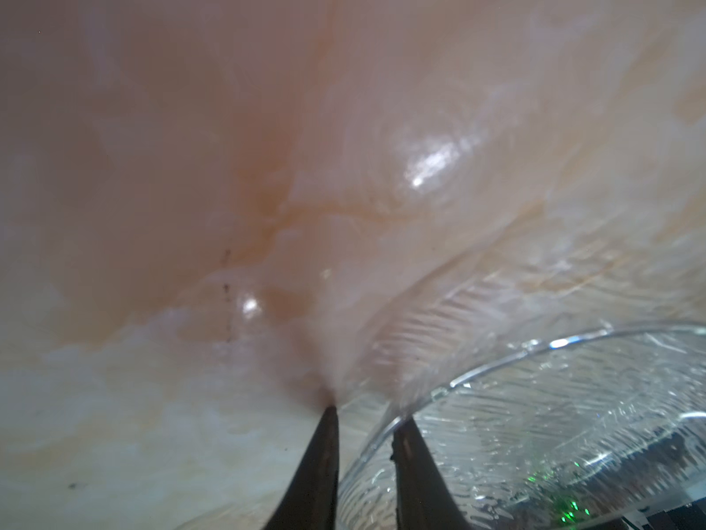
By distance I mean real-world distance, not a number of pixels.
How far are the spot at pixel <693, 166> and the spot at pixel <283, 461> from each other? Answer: 14.7 cm.
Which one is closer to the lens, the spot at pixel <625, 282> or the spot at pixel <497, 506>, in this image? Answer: The spot at pixel <625, 282>.
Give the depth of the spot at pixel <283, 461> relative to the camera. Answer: 11.5 cm.
